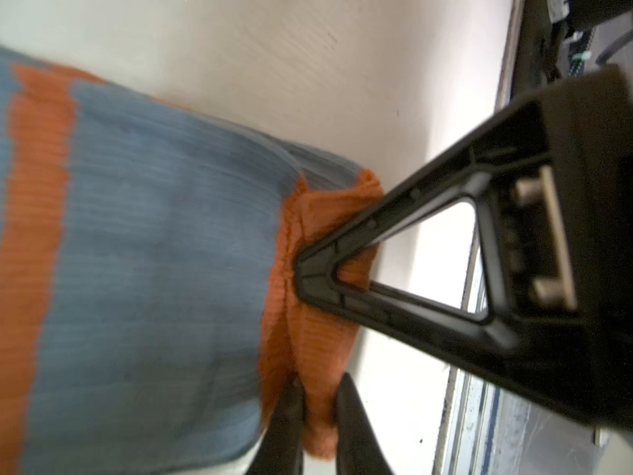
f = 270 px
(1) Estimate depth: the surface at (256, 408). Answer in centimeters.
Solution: 8.8 cm
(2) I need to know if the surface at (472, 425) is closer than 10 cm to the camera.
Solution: nope
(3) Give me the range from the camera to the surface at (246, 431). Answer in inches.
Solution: 3.5 in
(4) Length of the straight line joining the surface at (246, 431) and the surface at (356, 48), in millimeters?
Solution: 144 mm
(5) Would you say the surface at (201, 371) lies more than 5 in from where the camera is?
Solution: nope
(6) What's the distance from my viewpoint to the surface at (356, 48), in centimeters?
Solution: 11.4 cm
